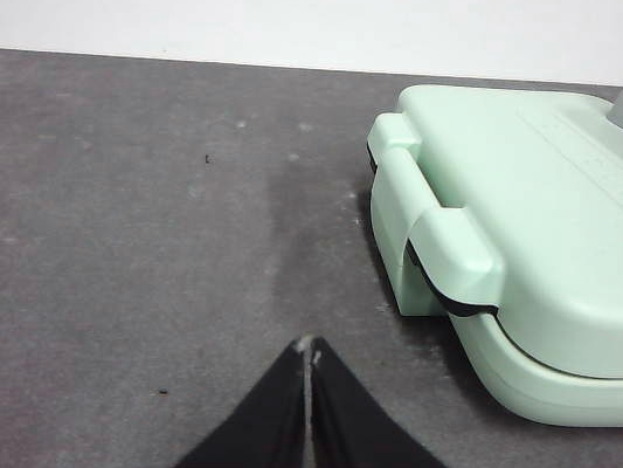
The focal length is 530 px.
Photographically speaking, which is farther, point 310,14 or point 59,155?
point 310,14

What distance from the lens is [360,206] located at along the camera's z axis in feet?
1.337

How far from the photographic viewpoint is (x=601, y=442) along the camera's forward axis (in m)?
0.248

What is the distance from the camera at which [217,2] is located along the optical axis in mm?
636

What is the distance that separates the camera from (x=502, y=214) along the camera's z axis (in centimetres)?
24.2

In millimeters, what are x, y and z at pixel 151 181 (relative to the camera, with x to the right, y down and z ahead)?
(-123, -40, 408)

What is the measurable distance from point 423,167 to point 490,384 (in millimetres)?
132

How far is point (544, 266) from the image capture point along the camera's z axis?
212mm

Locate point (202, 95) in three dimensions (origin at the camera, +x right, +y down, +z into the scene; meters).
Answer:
(-0.118, -0.150, 0.574)

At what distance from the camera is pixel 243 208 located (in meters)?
0.389

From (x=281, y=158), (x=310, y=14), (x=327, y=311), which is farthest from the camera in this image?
(x=310, y=14)

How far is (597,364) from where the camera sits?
0.673 feet

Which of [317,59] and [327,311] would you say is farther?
[317,59]

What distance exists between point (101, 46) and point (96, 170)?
311mm

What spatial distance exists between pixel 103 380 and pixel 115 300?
0.186 ft

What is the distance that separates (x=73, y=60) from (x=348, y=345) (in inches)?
21.16

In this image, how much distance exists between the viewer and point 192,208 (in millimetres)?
382

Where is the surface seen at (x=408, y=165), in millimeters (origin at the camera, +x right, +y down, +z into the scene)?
(56, -40, 307)

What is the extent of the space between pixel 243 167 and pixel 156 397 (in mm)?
236

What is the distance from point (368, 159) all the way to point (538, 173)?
21.3 cm

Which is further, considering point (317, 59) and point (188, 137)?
point (317, 59)

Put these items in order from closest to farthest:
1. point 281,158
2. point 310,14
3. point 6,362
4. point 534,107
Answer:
point 6,362
point 534,107
point 281,158
point 310,14

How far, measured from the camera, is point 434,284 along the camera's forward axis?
237mm
